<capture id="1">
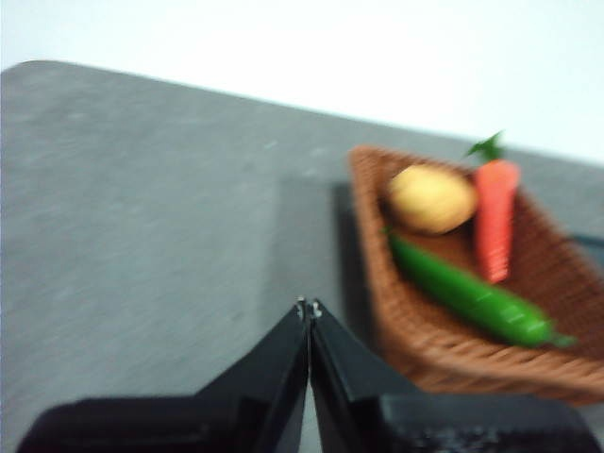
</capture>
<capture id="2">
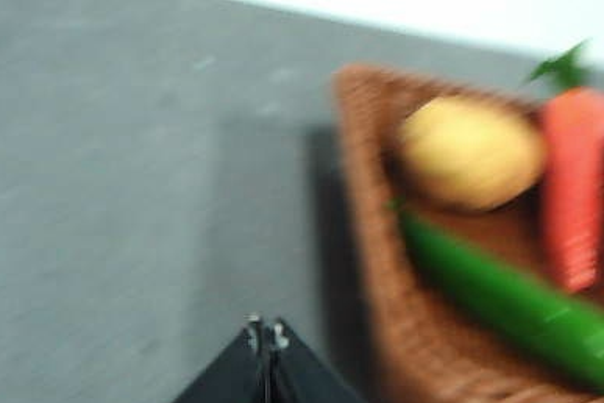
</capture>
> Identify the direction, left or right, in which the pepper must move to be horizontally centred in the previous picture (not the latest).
left
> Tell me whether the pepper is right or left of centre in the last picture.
right
